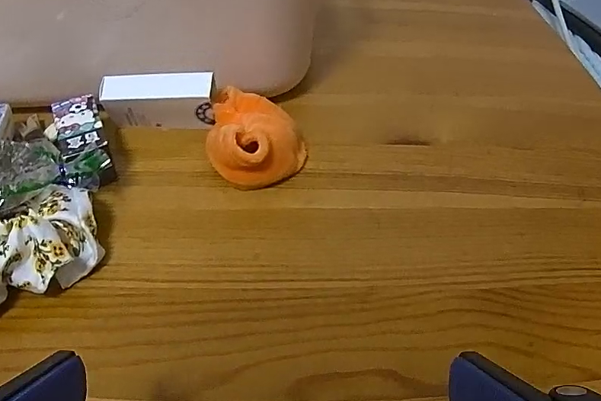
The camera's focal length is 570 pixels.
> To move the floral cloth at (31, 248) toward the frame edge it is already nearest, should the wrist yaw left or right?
right
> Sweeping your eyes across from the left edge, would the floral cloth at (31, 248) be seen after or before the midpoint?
before
